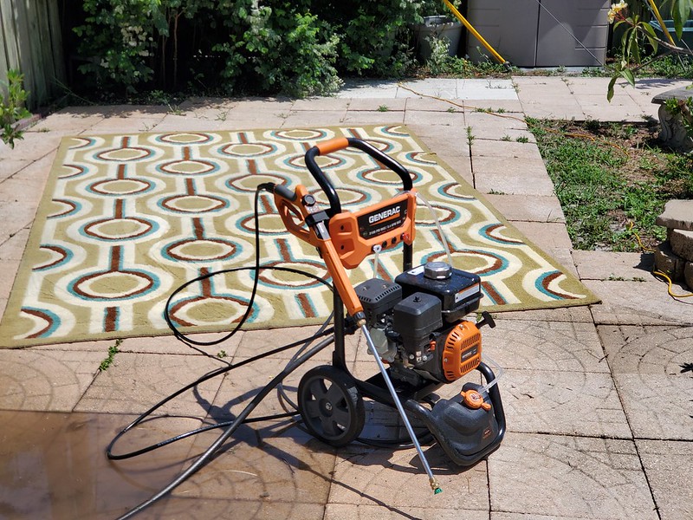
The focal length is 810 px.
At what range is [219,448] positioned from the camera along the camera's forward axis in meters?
3.08

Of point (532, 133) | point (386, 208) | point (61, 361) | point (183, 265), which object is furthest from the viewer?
point (532, 133)

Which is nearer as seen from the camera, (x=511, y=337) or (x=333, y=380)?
(x=333, y=380)

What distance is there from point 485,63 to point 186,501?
885 cm

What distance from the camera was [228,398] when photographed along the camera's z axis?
3434 mm

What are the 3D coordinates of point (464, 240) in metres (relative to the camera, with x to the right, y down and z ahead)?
(0.75, -0.12, 5.14)

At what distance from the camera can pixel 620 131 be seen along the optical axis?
24.8ft

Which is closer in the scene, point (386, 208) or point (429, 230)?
point (386, 208)

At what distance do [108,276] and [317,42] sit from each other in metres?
5.40

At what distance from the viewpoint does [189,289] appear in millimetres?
4492

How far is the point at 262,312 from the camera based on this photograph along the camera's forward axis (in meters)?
4.20

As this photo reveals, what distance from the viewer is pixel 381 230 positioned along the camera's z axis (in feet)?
9.24

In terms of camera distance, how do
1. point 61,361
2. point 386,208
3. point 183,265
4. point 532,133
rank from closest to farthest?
point 386,208 → point 61,361 → point 183,265 → point 532,133

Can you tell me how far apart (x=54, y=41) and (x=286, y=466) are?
24.0 feet

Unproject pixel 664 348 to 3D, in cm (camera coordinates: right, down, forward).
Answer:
(146, 41, 374)

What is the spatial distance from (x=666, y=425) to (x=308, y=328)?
5.59 feet

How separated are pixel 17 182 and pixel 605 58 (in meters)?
7.77

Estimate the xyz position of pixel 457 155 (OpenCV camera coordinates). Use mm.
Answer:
(949, -890, 6934)

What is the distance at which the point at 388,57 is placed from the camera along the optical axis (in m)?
10.1

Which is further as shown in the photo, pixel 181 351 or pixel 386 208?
pixel 181 351

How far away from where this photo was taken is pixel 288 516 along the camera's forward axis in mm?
2713

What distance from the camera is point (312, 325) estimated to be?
406 cm

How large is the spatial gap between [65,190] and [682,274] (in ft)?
14.2
